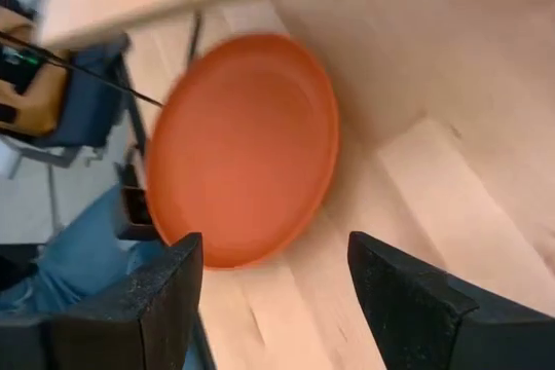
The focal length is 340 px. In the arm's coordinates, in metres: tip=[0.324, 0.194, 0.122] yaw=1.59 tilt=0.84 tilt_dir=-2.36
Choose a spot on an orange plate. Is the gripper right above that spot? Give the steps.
Orange plate: pixel (241, 154)
Going straight down, the gripper lands at: (391, 250)
Error right in the image ≈ -0.117 m
Error up in the image ≈ 0.082 m
Image right, in the arm's axes = (cos(yaw), sin(yaw)) = (cos(1.59), sin(1.59)) = (-0.019, 1.000)
Image up, in the arm's axes = (-sin(yaw), cos(yaw)) = (-1.000, -0.019)
Move = error right × image right + error up × image up = -0.117 × (-0.019, 1.000) + 0.082 × (-1.000, -0.019) = (-0.080, -0.119) m
New position = tip + move = (0.324, 0.194) + (-0.080, -0.119) = (0.244, 0.075) m
Distance to move = √((-0.080)² + (-0.119)²) = 0.143 m
Lined up (within 0.02 m)? 0.143 ≥ 0.02, so no
